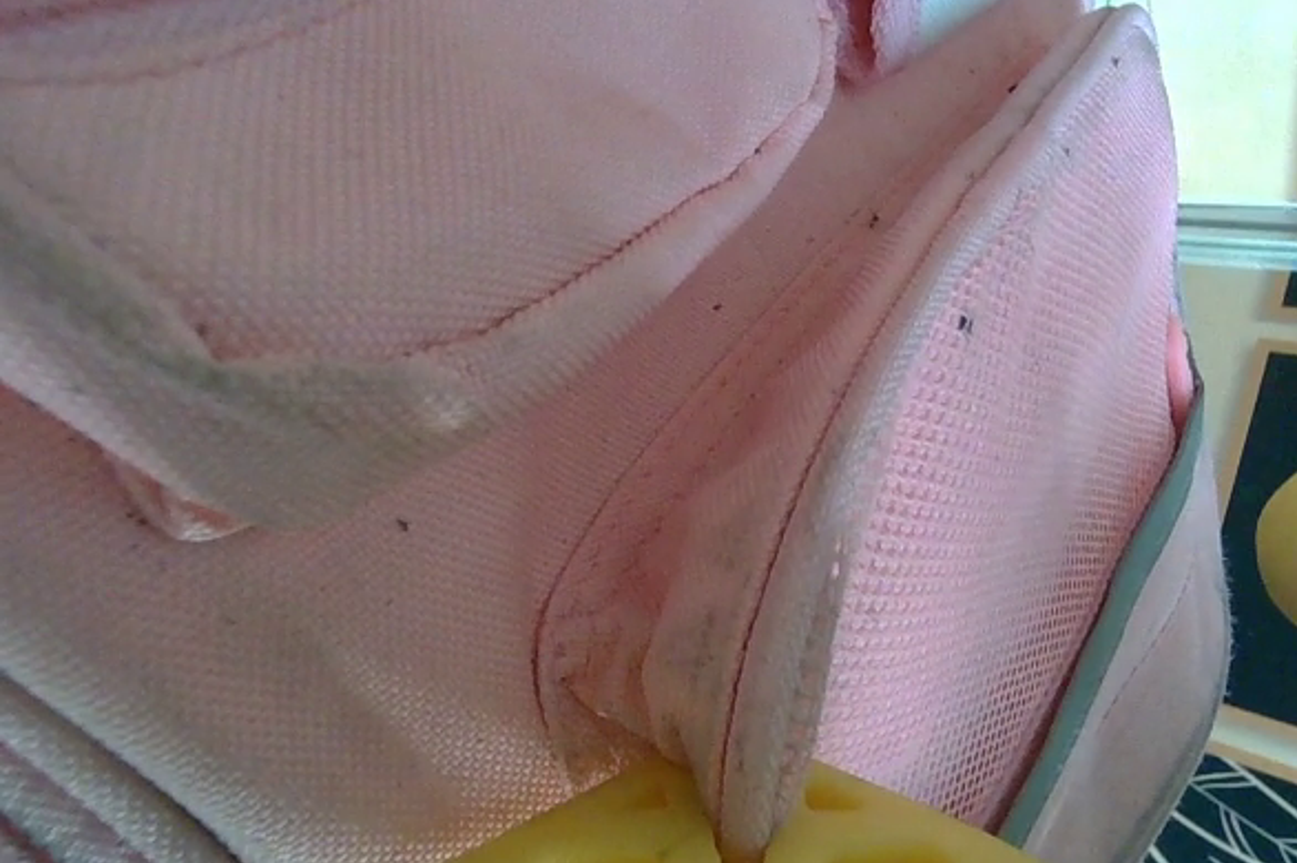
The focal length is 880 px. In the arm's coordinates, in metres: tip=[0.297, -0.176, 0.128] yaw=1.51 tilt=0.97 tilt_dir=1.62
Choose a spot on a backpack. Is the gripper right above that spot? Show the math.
Backpack: at (534, 507)
Going straight down, the gripper lands at: (597, 740)
Gap right in the picture: about 0.006 m (measured parallel to the ground, though from here the point appears left of the landing spot)
Gap up in the picture: about 0.024 m
Picture right, in the arm's axes = (cos(yaw), sin(yaw)) = (cos(1.51), sin(1.51)) = (0.061, 0.998)
Picture up, in the arm's axes = (-sin(yaw), cos(yaw)) = (-0.998, 0.061)
Move = gap right * picture right + gap up * picture up = 0.006 * (0.061, 0.998) + 0.024 * (-0.998, 0.061) = (-0.024, 0.007) m
Goal = tip + move = (0.297, -0.176) + (-0.024, 0.007) = (0.273, -0.169) m
Length of the move = sqrt((-0.024)^2 + 0.007^2) = 0.025 m
Lined up (within 0.02 m)? 0.025 >= 0.02, so no
